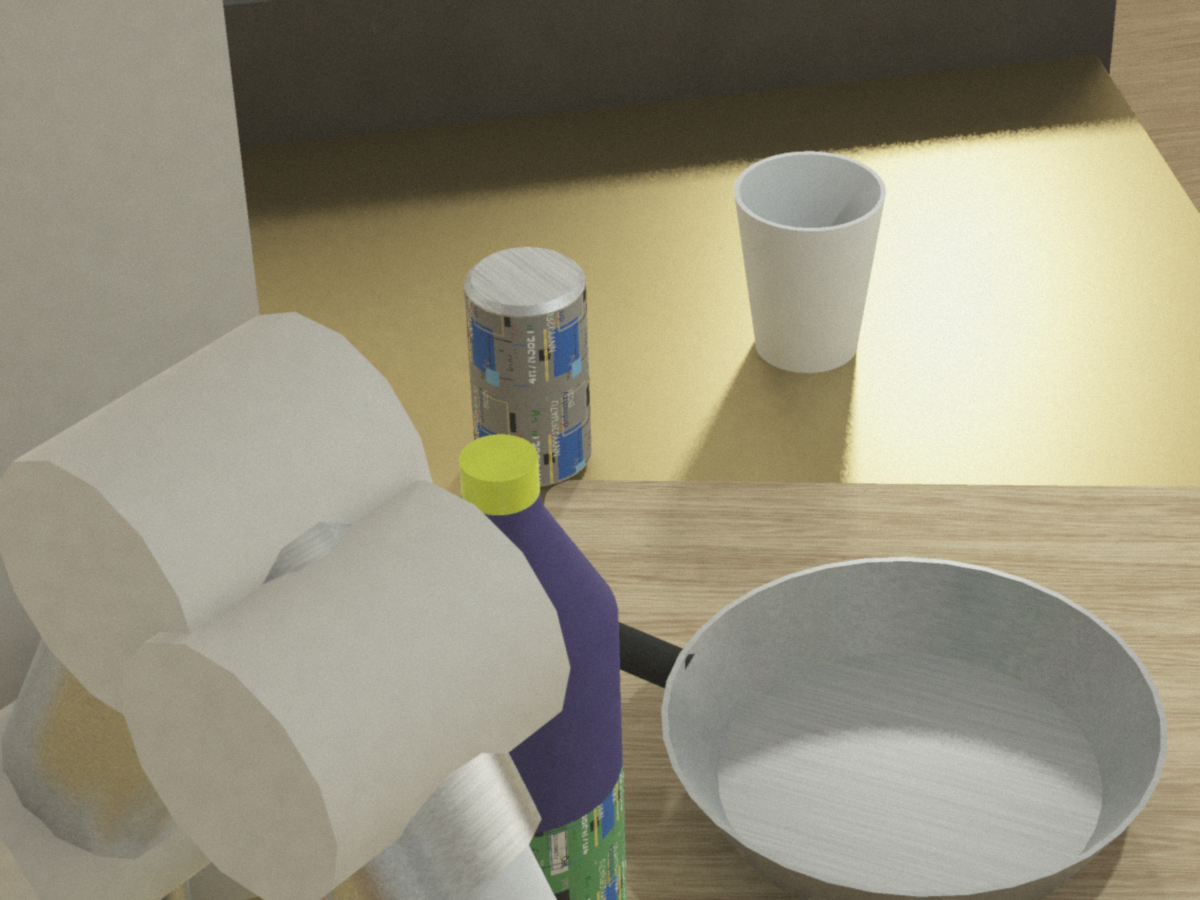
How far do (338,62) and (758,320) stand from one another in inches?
15.07

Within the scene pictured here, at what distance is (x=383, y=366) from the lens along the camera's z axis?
1663 mm

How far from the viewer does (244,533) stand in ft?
2.980

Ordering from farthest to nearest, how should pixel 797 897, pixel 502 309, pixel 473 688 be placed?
1. pixel 502 309
2. pixel 797 897
3. pixel 473 688

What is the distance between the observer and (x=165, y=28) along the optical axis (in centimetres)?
104.7

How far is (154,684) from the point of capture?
0.915 meters

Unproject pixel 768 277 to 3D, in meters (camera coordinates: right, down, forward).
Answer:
(0.097, -0.099, 1.607)

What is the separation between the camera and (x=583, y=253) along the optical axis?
5.764ft

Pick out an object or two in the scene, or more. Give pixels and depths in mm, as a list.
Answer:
- can (531,355): 1505 mm

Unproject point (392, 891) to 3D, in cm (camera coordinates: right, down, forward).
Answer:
(-6.8, 14.6, 92.4)

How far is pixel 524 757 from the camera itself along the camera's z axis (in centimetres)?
109.9

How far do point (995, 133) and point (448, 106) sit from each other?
0.366m

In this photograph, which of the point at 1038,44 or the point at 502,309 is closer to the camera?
the point at 502,309

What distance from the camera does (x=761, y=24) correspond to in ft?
6.190

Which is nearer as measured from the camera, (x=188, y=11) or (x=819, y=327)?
(x=188, y=11)

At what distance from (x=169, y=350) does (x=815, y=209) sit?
617 millimetres

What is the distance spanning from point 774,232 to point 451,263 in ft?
0.842

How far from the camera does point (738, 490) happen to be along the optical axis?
155.6cm
